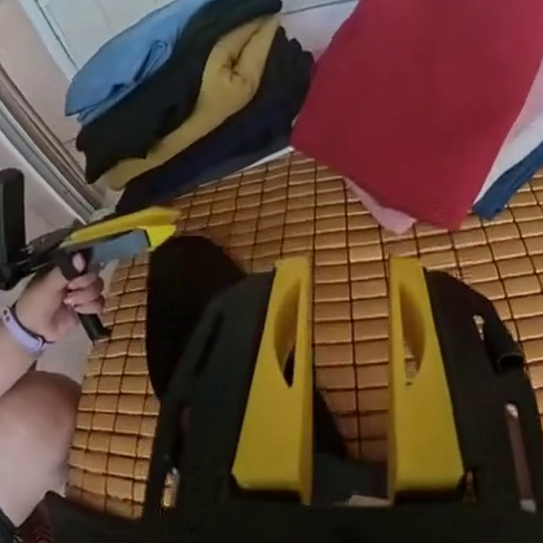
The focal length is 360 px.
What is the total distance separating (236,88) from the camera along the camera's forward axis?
480 millimetres

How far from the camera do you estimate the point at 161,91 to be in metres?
0.477

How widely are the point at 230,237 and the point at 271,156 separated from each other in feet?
0.553

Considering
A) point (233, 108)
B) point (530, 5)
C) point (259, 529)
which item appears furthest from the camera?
point (233, 108)

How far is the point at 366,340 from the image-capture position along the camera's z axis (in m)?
0.417

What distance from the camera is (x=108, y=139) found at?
1.768 ft

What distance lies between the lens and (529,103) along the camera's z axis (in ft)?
1.114

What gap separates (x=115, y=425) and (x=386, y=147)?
1.706 ft

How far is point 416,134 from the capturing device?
1.279 feet

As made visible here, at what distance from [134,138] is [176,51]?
142 millimetres

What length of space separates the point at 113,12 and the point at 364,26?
3.144 feet

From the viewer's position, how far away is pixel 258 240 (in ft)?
1.826

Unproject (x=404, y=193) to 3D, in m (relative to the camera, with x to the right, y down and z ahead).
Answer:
(0.161, -0.095, 0.415)

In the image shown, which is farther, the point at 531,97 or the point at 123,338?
the point at 123,338

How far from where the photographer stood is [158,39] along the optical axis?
0.475m

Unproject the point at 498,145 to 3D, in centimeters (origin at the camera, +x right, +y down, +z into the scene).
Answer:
(25.8, -14.8, 34.9)

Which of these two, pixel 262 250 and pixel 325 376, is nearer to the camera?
pixel 325 376

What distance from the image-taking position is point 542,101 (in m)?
0.347

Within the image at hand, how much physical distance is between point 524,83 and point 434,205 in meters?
0.183

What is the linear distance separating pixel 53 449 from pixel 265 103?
0.611 m

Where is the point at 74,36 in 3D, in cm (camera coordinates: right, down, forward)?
(-70.2, -75.7, 99.7)

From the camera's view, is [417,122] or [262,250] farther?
[262,250]

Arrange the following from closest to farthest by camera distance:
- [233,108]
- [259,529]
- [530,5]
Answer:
[259,529] < [530,5] < [233,108]
